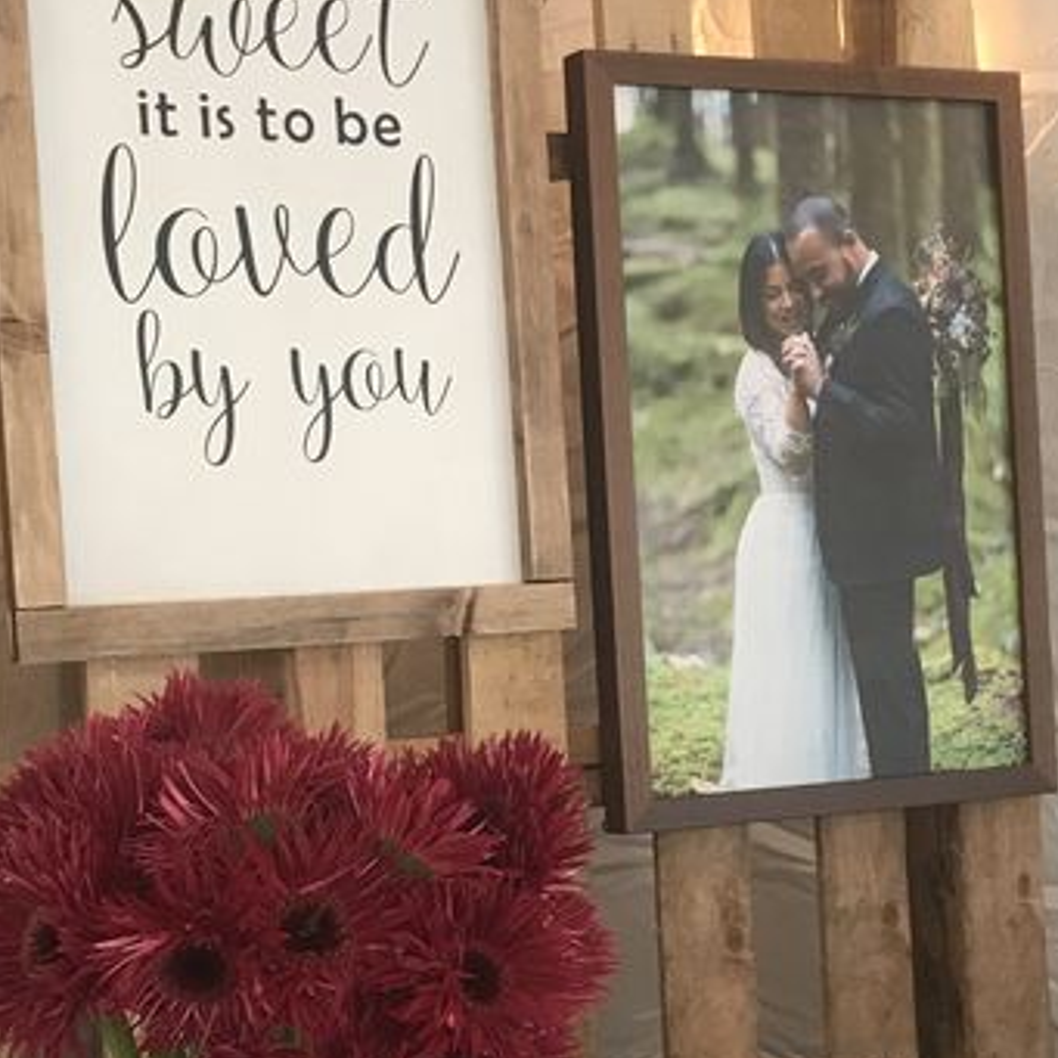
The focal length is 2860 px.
Between the surface at x=51, y=463 and the surface at x=122, y=910, the more distant from the lens is the surface at x=51, y=463.
Looking through the camera, the framed wedding photo near x=811, y=439 is about 1.95 m away.
Going straight from the surface at x=879, y=529 to the framed wedding photo near x=811, y=439 covers 0.08 m.
The distance between the camera and the surface at x=879, y=529 comes out to 1.97 m.
Between the surface at x=51, y=463 and the surface at x=122, y=910, the distance is 0.71 m.
Looking through the camera, the surface at x=656, y=392 is about 1.91 m away.
